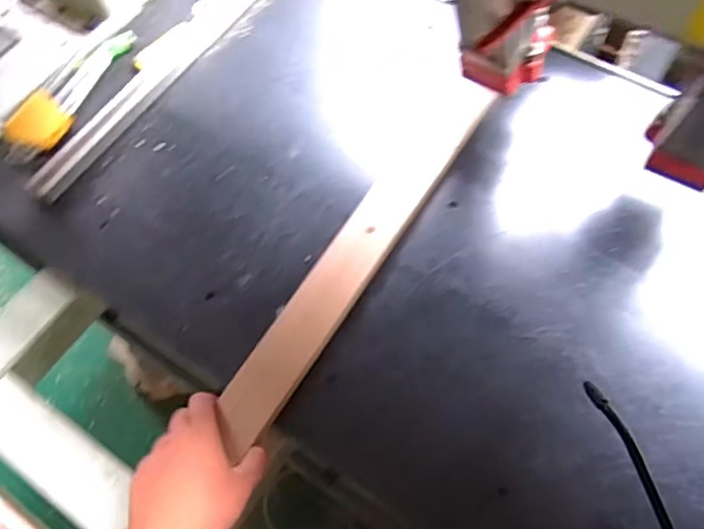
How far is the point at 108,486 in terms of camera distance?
0.54 meters

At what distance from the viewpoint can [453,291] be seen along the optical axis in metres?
0.59

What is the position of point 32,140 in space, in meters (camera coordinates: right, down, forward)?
(-0.350, -0.136, 0.658)

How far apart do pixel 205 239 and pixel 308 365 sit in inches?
7.28

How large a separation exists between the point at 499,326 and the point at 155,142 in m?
0.43

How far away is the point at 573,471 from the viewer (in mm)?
510

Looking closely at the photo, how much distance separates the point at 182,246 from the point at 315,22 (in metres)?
0.34

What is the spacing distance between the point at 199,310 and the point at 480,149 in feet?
1.12

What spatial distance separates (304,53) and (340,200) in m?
0.22

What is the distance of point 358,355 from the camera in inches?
22.12

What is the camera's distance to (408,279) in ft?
1.96

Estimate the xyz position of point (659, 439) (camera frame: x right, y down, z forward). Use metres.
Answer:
(0.263, 0.149, 0.515)

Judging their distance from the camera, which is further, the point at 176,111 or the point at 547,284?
the point at 176,111

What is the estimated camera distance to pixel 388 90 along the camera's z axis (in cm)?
70.7

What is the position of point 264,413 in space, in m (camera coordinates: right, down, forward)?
(-0.077, 0.131, 0.529)

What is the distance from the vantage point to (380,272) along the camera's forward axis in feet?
1.95

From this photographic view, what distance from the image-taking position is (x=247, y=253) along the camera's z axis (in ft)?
2.04

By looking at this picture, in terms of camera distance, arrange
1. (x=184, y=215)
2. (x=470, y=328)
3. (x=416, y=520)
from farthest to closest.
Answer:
1. (x=184, y=215)
2. (x=470, y=328)
3. (x=416, y=520)

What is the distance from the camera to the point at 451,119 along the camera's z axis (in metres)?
0.67

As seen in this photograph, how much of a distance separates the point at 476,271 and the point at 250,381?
0.816 ft

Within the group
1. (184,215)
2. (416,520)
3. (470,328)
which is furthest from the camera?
(184,215)

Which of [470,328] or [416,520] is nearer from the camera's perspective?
[416,520]

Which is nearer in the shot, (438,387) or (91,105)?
(438,387)
